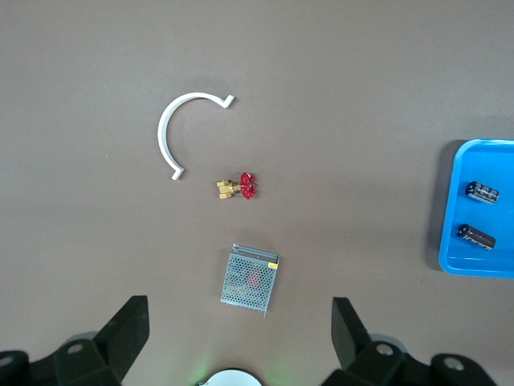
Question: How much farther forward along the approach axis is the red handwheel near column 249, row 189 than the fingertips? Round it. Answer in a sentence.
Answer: Along where the gripper points, the separation between its tips and the red handwheel near column 249, row 189 is 43 cm.

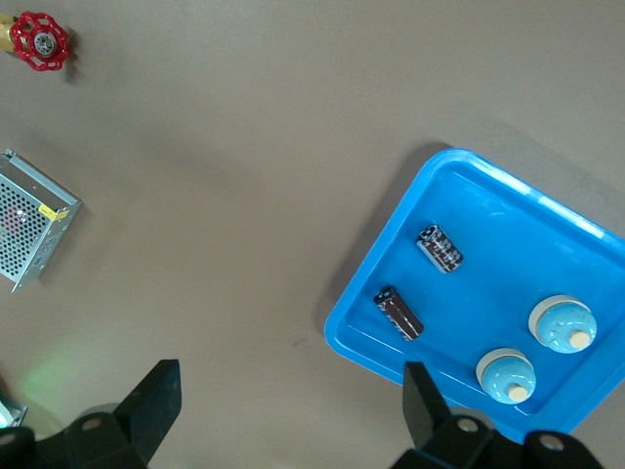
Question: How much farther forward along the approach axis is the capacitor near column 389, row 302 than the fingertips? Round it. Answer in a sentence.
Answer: Along where the gripper points, the separation between its tips and the capacitor near column 389, row 302 is 25 cm.

